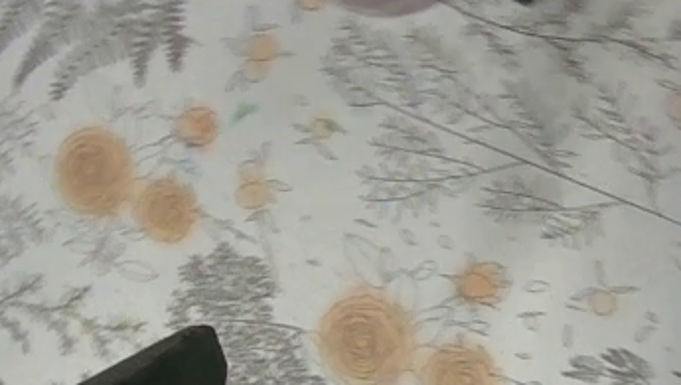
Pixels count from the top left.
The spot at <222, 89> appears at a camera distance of 373 millimeters.
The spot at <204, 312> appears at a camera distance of 379 millimeters.
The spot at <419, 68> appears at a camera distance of 337 millimeters.
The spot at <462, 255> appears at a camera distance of 331 millimeters.
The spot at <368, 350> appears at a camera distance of 348 millimeters.
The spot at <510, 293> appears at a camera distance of 323 millimeters.
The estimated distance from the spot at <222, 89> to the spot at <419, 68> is 88 millimeters.
